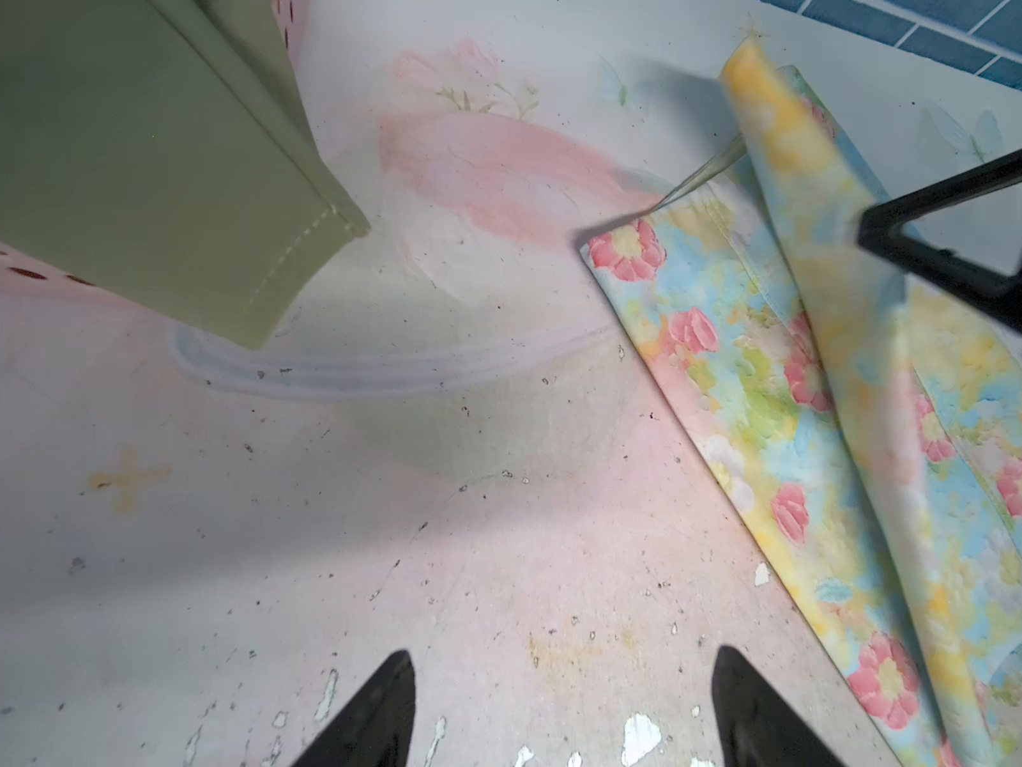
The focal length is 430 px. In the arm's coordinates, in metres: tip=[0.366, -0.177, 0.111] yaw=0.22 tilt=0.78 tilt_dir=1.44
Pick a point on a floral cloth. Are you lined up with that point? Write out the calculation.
Floral cloth: pixel (906, 579)
Going straight down, the gripper lands at: (479, 601)
Error right in the image ≈ 0.236 m
Error up in the image ≈ 0.003 m
Image right, in the arm's axes = (cos(yaw), sin(yaw)) = (cos(0.22), sin(0.22)) = (0.976, 0.218)
Image up, in the arm's axes = (-sin(yaw), cos(yaw)) = (-0.218, 0.976)
Move = error right * image right + error up * image up = 0.236 * (0.976, 0.218) + 0.003 * (-0.218, 0.976) = (0.230, 0.054) m
New position = tip + move = (0.366, -0.177) + (0.230, 0.054) = (0.596, -0.123) m
Distance to move = sqrt(0.230^2 + 0.054^2) = 0.236 m
Lined up (within 0.02 m)? 0.236 >= 0.02, so no
